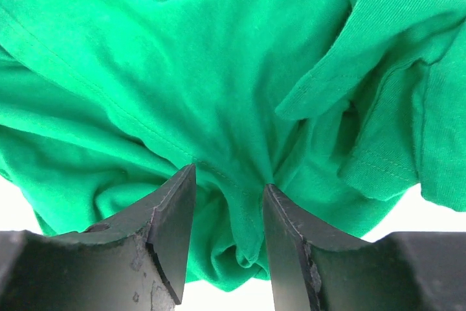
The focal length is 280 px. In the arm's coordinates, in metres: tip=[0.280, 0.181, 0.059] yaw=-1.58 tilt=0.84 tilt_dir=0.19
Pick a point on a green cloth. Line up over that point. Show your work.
Green cloth: at (149, 78)
Where the gripper would land: (231, 183)
Gap right in the picture ≈ -0.051 m
Gap up in the picture ≈ 0.063 m
Picture right, in the arm's axes = (cos(yaw), sin(yaw)) = (cos(-1.58), sin(-1.58)) = (-0.009, -1.000)
Picture up, in the arm's axes = (-sin(yaw), cos(yaw)) = (1.000, -0.009)
Move = gap right · picture right + gap up · picture up = -0.051 · (-0.009, -1.000) + 0.063 · (1.000, -0.009) = (0.063, 0.050) m
Goal = tip + move = (0.280, 0.181) + (0.063, 0.050) = (0.343, 0.231) m
Distance to move = √(0.063² + 0.050²) = 0.080 m
Lined up already (within 0.02 m)? 0.080 ≥ 0.02, so no
